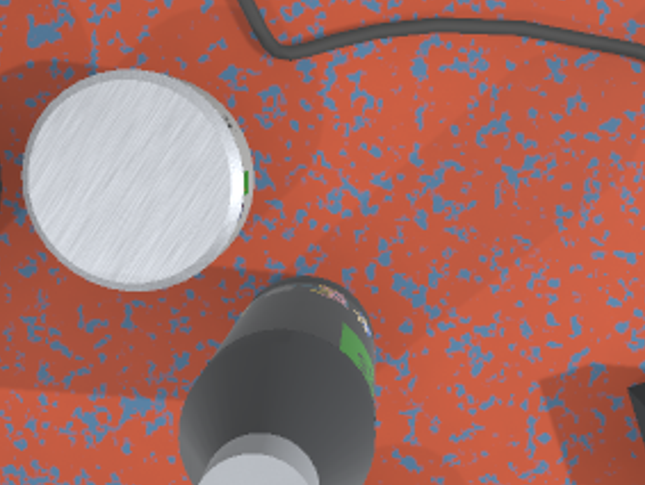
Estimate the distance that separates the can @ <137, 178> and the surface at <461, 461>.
It's about 183 mm.
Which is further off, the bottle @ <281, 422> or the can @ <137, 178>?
Farther: the can
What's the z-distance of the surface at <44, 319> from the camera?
Looks like 353 mm.
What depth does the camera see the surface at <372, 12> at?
It's roughly 326 mm from the lens.
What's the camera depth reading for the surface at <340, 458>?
About 223 mm.
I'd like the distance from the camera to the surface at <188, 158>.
304 mm.
